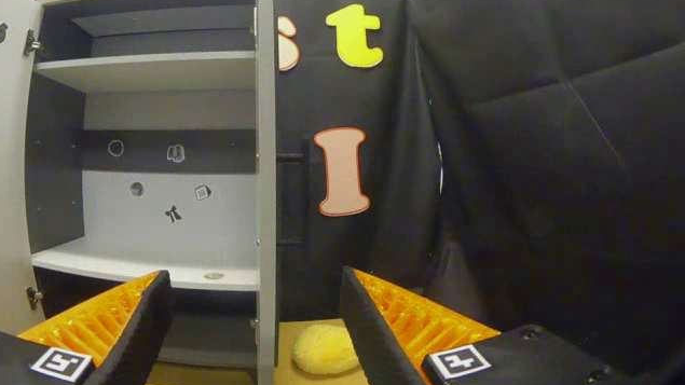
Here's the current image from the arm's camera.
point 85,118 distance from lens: 636 millimeters
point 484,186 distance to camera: 821 millimeters
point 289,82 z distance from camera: 1005 millimeters
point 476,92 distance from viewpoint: 781 millimeters
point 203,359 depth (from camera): 516 millimeters
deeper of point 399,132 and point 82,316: Point 399,132
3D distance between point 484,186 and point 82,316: 858 millimeters
